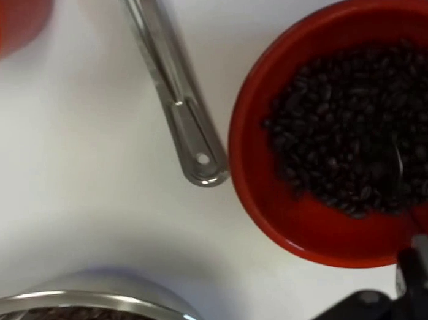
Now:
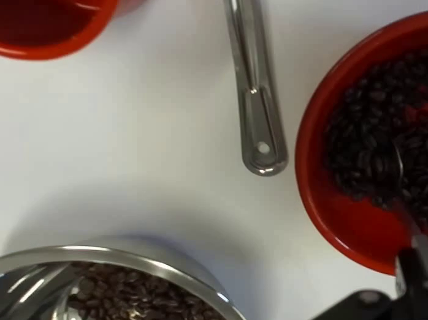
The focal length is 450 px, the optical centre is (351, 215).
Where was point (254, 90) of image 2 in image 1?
[180, 102]
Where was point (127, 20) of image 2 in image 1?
[29, 52]
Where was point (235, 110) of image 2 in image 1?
[164, 126]
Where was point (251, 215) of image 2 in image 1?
[205, 228]
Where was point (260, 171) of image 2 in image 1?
[204, 182]
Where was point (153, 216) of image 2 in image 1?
[104, 247]
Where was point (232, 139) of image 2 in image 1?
[168, 156]
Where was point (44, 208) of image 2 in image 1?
out of view
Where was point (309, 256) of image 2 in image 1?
[272, 258]
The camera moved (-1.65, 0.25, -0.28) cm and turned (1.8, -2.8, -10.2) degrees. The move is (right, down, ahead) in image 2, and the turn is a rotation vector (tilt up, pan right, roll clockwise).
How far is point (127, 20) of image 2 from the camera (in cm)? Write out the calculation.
Same point in image 1: (29, 52)
Lens distortion: small
With the camera's turn undone = (29, 52) rotated by (-1.8, 2.8, 10.2) degrees = (96, 23)
Parallax in x = 96 - 127 = -31 px
Pixels from centre = 96 - 351 = -255 px
Depth = (focal length × move right - pixels from centre × move ahead) / parallax = (450 × (-1.65) - (-255) × (-0.28)) / (-31) = (-742.5 - 71.4) / (-31) = -813.9 / (-31) = 26.3 cm
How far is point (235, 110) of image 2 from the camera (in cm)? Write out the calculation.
Same point in image 1: (164, 126)
Lens distortion: small
With the camera's turn undone = (164, 126) rotated by (-1.8, 2.8, 10.2) degrees = (207, 113)
Parallax in x = 207 - 235 = -28 px
Pixels from centre = 207 - 351 = -144 px
Depth = (focal length × move right - pixels from centre × move ahead) / parallax = (450 × (-1.65) - (-144) × (-0.28)) / (-28) = (-742.5 - 40.32) / (-28) = -782.82 / (-28) = 28.0 cm
